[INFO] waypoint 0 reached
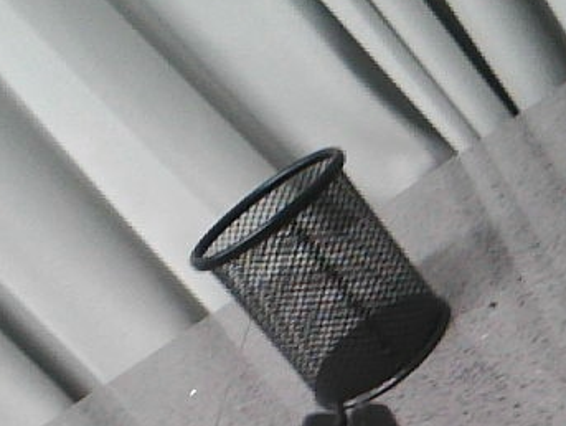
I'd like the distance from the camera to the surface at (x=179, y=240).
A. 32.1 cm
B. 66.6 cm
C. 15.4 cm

B. 66.6 cm

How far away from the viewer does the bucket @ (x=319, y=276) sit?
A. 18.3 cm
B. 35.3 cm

B. 35.3 cm

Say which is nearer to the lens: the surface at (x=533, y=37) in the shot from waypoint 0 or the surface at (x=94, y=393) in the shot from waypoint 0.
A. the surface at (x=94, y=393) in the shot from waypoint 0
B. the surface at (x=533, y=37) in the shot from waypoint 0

B. the surface at (x=533, y=37) in the shot from waypoint 0

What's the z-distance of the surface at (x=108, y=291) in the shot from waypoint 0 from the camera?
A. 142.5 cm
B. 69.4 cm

B. 69.4 cm

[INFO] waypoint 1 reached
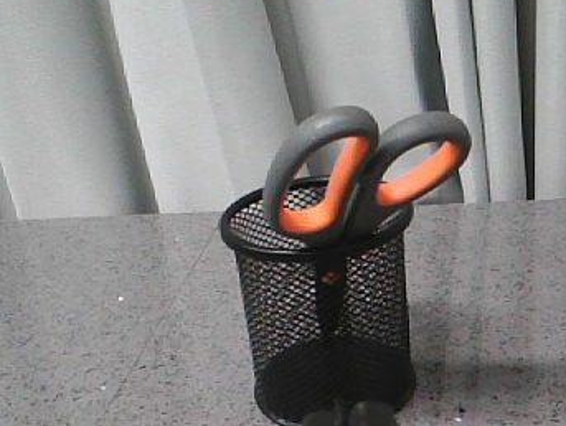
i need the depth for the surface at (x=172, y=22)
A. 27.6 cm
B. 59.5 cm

B. 59.5 cm

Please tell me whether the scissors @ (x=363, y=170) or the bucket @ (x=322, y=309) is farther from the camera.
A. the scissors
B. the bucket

B. the bucket

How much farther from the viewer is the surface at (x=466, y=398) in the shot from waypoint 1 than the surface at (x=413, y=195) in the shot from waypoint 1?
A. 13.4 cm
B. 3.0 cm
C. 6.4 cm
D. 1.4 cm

C. 6.4 cm

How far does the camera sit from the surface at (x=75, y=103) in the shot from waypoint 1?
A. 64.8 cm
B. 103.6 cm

A. 64.8 cm

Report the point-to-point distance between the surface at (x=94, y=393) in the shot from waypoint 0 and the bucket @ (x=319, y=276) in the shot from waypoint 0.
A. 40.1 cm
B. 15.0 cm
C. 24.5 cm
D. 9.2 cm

A. 40.1 cm

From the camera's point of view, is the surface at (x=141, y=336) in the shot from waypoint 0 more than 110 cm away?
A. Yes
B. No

B. No

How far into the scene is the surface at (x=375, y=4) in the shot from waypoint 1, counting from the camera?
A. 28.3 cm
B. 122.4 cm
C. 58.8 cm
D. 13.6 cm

C. 58.8 cm

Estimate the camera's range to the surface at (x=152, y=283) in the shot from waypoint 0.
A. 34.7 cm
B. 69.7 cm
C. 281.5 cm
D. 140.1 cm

B. 69.7 cm

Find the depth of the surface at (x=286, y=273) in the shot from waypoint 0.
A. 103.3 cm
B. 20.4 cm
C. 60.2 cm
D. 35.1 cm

D. 35.1 cm

